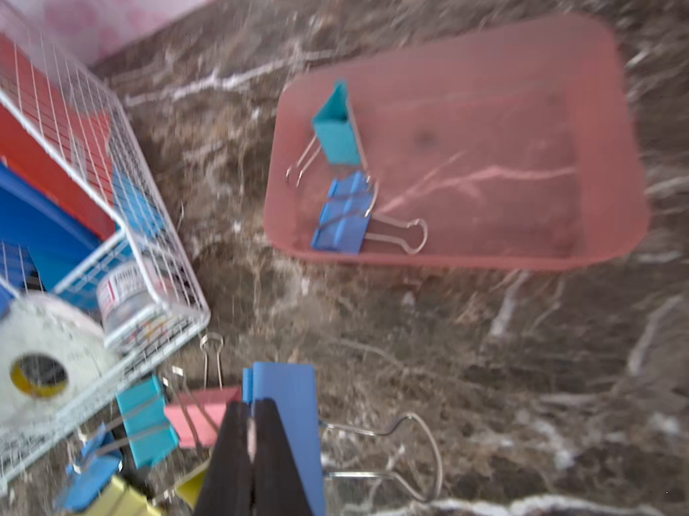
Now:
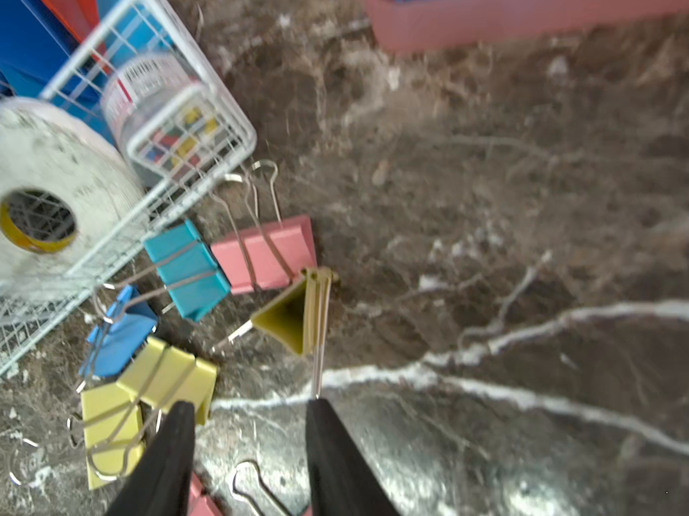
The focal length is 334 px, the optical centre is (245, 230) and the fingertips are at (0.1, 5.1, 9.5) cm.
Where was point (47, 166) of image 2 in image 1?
[51, 339]
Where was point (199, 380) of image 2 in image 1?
out of view
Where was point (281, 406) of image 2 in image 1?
out of view
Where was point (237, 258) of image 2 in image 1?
[182, 421]
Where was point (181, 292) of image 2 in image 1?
[139, 444]
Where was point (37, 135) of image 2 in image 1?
[47, 320]
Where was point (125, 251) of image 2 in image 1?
[104, 396]
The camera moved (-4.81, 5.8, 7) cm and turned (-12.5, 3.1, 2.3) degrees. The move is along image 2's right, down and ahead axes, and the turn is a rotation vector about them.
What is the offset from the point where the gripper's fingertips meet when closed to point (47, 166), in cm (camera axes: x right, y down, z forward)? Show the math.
Same point in image 1: (51, 339)
Lens distortion: small, but non-square pixels can throw off triangulation
Depth ≈ 17.4 cm
Right of the camera ≈ -10.4 cm
Down from the camera ≈ -3.1 cm
From the fingertips = (right, down, depth) − fingertips = (-10.4, -3.1, 17.4) − (0.1, 5.1, 9.5) = (-10.5, -8.2, 7.9) cm
Is that point where the fingertips would close? no
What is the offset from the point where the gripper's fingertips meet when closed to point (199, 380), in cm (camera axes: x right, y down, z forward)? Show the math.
Same point in image 1: out of view, so can't triangulate
Depth ≈ 18.9 cm
Right of the camera ≈ -2.6 cm
Down from the camera ≈ 7.9 cm
From the fingertips = (right, down, depth) − fingertips = (-2.6, 7.9, 18.9) − (0.1, 5.1, 9.5) = (-2.7, 2.8, 9.4) cm
Is that point where the fingertips would close? no
